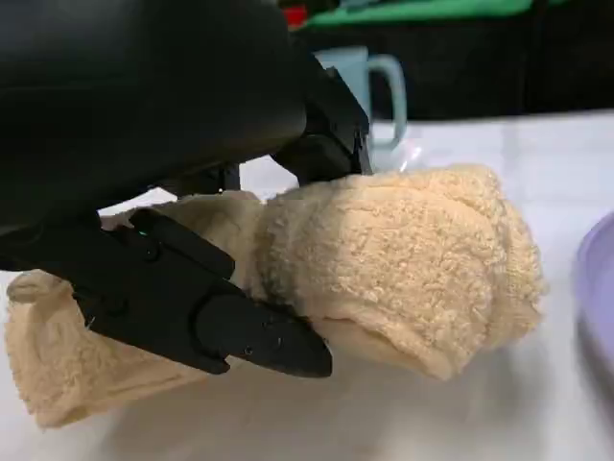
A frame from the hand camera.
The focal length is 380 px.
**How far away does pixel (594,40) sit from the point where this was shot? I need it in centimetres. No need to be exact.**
About 60 centimetres from the camera.

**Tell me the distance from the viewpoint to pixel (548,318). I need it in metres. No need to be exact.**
0.16 metres.

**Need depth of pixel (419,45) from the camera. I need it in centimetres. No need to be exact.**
Around 71 centimetres.

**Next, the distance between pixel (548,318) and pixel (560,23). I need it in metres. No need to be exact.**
Just about 0.66 metres.

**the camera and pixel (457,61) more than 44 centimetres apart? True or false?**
true

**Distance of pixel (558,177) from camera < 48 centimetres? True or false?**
true

